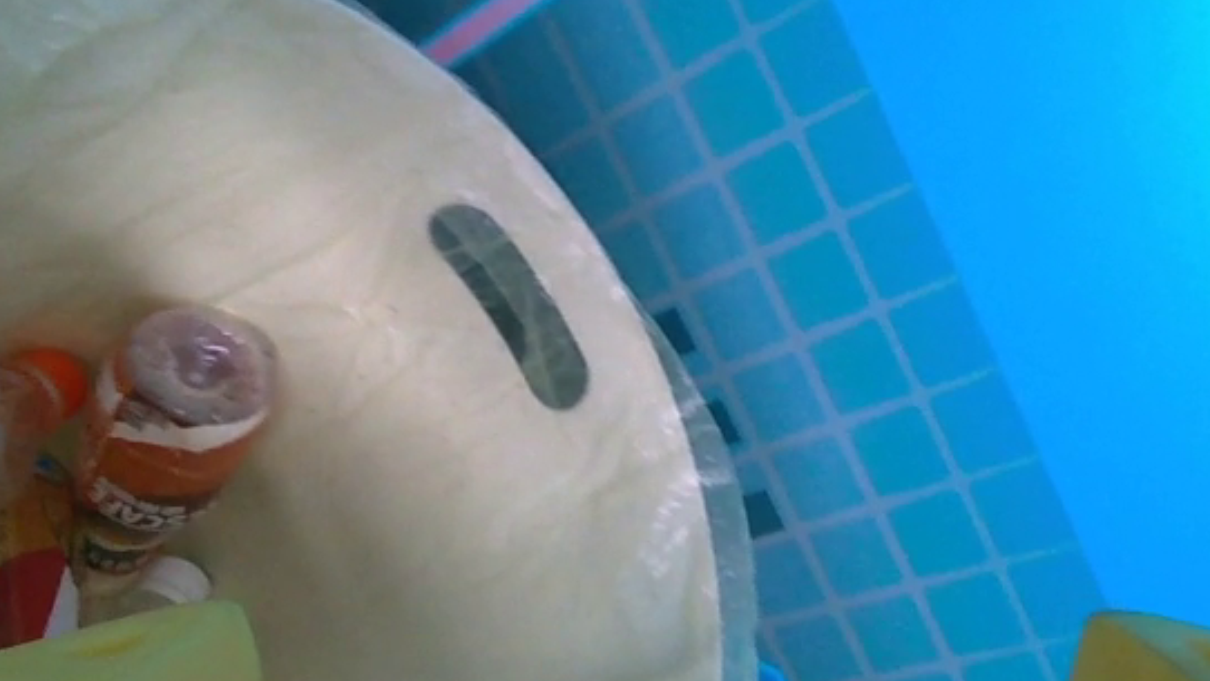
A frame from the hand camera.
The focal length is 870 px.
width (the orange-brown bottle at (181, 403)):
55 mm
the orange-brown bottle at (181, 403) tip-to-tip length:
112 mm
